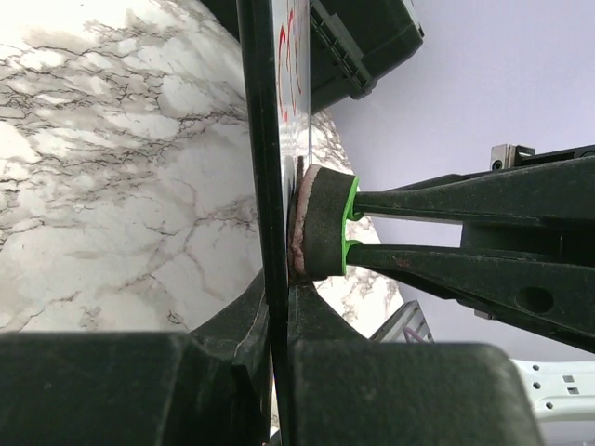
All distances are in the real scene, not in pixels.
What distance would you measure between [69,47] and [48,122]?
7.7 cm

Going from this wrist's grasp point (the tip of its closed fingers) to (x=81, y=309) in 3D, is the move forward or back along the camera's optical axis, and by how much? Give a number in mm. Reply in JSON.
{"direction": "forward", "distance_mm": 73}

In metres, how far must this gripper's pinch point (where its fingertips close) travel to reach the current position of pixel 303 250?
0.038

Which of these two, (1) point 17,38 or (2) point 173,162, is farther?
(2) point 173,162

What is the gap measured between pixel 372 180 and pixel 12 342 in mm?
705

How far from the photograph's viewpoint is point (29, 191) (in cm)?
22.1

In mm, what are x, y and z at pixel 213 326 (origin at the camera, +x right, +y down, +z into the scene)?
(-20, 23, 85)

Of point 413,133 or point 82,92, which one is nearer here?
point 82,92

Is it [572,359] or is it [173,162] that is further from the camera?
[572,359]

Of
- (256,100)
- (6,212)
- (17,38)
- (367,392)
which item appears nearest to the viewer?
(367,392)

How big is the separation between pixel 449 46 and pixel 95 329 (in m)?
0.668

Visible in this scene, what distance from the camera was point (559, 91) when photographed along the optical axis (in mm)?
552

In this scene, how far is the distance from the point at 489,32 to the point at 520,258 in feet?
2.079

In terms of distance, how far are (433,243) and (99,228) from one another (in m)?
0.571

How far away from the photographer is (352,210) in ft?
0.408

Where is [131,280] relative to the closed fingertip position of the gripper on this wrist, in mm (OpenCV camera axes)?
(-113, 19, 107)

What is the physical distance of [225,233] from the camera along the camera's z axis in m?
0.352

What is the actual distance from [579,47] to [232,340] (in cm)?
69.3

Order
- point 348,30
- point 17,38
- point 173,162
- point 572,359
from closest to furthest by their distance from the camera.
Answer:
1. point 17,38
2. point 173,162
3. point 348,30
4. point 572,359

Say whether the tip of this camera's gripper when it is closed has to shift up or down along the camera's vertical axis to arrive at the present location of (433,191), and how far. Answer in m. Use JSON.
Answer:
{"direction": "up", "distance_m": 0.030}

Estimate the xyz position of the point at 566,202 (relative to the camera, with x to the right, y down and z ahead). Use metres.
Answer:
(0.075, -0.007, 0.101)

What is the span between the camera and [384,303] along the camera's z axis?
0.603 metres

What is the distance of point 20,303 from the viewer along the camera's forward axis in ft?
0.649

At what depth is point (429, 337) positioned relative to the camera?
27.16 inches

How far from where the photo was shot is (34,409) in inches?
1.24

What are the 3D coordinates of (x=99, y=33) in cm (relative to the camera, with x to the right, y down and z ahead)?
(-17.3, -16.7, 31.0)

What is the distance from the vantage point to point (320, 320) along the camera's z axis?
0.088 m
